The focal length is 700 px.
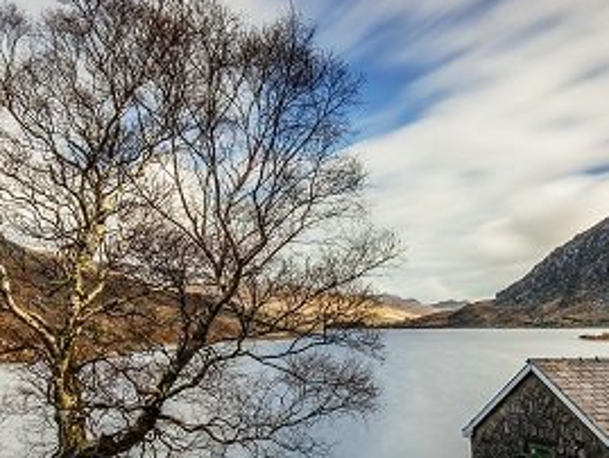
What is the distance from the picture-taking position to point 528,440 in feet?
68.4

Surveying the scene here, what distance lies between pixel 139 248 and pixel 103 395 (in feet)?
11.3

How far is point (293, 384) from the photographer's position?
44.3ft

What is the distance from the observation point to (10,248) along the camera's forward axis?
1382 centimetres

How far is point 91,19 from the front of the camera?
487 inches

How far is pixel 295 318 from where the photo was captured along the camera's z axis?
41.0ft

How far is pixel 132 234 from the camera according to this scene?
12564 millimetres

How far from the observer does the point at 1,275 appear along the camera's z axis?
13020 millimetres

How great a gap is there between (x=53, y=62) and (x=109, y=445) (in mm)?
7080

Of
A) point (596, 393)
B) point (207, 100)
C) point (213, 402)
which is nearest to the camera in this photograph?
point (207, 100)

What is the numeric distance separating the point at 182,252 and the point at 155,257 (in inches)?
19.4

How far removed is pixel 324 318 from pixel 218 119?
3822 millimetres

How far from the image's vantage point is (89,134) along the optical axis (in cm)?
1246

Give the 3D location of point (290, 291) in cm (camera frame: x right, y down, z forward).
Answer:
(-22, 113, 1225)

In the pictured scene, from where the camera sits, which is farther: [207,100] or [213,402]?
[213,402]

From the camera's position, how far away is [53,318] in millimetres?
15728

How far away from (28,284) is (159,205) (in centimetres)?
357

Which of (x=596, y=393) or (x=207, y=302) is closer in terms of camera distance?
(x=207, y=302)

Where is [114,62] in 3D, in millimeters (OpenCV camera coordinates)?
(-3122, -2683, 12270)

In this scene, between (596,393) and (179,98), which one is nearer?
(179,98)

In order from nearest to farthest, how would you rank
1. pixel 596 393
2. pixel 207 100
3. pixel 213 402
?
pixel 207 100
pixel 213 402
pixel 596 393

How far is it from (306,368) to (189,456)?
1860cm

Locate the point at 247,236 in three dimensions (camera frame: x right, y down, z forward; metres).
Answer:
(-0.97, 0.19, 12.42)
